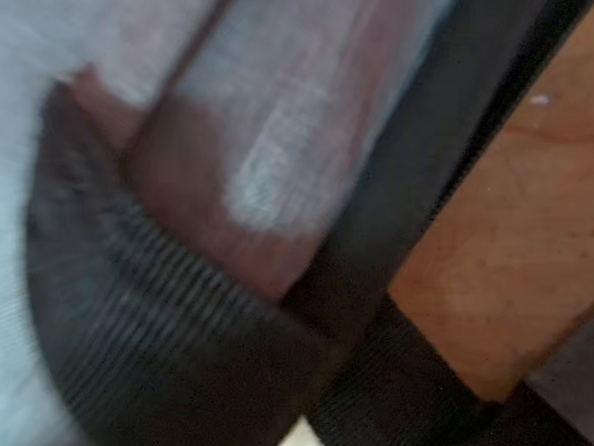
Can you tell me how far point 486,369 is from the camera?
0.14 metres

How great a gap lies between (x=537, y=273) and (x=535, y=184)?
0.02 meters

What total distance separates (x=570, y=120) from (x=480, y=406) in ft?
0.22

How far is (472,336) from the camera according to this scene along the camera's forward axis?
140 mm

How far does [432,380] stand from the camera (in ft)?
0.46

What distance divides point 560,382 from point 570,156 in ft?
0.17

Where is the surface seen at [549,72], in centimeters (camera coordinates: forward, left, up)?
(14.0, -5.7, 3.4)

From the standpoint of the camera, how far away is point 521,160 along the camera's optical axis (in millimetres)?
140

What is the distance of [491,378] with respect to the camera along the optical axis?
0.455ft

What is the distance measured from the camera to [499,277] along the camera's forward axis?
140mm

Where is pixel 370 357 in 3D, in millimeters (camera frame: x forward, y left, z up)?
(141, -18, -34)

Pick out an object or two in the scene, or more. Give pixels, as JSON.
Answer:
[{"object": "black strap", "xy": [160, 325]}]

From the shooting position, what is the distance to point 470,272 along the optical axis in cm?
14.1

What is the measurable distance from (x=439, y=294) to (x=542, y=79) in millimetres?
54

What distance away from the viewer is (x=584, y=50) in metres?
0.14
